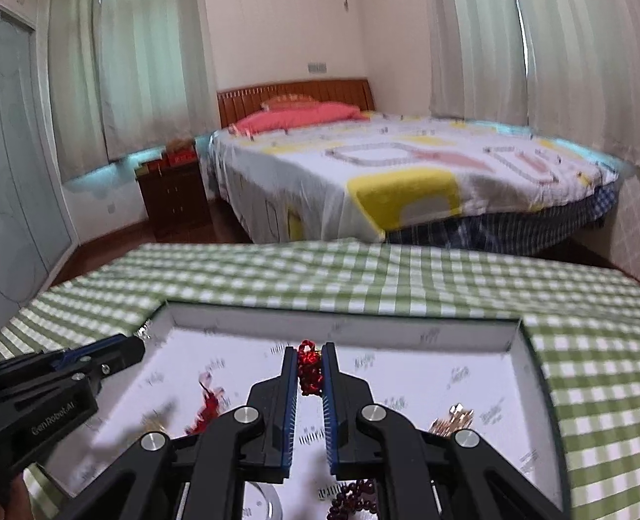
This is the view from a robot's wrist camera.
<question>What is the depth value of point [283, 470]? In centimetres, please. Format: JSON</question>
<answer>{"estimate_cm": 5.9}</answer>
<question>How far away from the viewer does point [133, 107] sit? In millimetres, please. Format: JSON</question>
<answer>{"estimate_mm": 1702}</answer>
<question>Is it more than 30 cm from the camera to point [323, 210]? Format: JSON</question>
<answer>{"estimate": true}</answer>
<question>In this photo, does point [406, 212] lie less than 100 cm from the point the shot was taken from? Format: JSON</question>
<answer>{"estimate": true}</answer>
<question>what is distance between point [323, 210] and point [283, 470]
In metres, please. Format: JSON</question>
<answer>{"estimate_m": 0.468}</answer>
